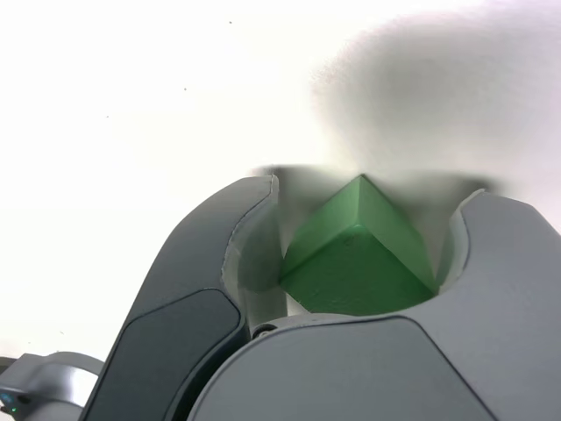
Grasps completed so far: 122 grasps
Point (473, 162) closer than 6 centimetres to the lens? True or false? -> false
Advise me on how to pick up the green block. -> Line the fingers up with two opposite faces of the block and close them gently so it doesn't twist or slip.
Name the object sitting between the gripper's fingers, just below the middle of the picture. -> It is a green cube.
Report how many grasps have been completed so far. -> So far, 122 grasps have been completed.
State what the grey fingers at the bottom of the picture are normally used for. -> They are normally used for grasping and holding objects.
